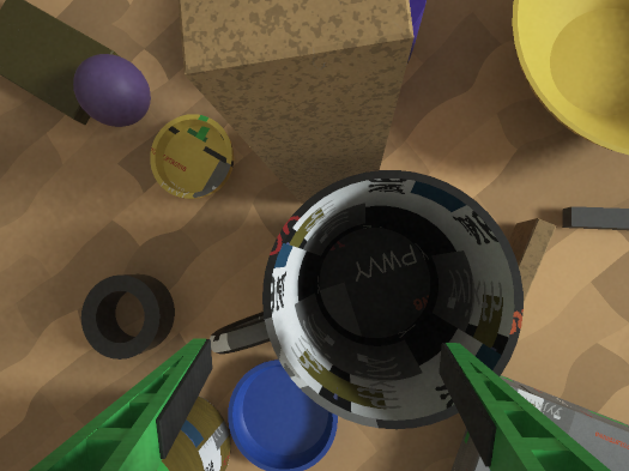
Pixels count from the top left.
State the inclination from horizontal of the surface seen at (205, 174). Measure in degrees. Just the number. 0
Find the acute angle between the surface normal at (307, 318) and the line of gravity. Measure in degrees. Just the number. 85
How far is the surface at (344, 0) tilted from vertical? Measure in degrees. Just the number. 90
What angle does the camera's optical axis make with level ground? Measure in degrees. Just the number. 82
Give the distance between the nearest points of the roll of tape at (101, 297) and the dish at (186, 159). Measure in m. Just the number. 0.056
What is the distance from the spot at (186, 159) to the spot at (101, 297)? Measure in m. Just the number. 0.103
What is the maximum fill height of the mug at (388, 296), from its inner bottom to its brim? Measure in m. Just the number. 0.100
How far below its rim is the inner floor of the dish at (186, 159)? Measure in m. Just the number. 0.008
